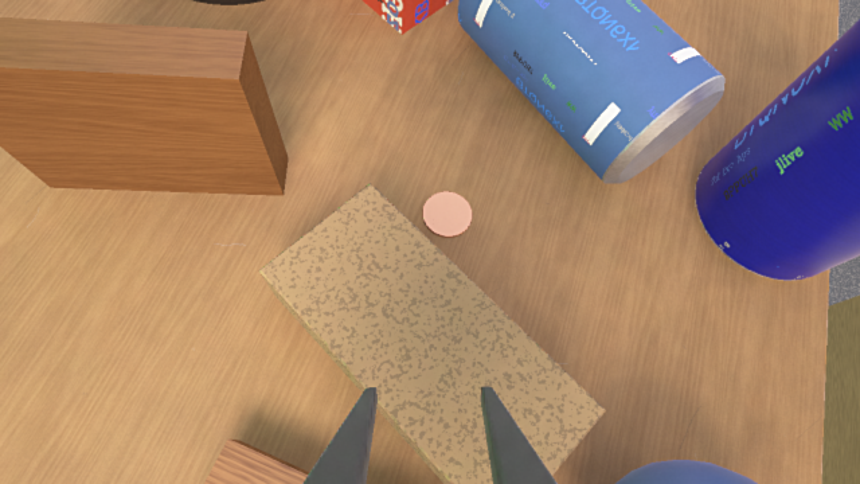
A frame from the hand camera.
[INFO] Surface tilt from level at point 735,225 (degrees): 90
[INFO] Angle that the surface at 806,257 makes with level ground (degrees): 90
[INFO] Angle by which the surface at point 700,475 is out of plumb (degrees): 27
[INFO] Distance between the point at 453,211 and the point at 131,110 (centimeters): 13.9
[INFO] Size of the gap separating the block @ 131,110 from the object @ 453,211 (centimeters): 6.7
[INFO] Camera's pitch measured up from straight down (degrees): 24
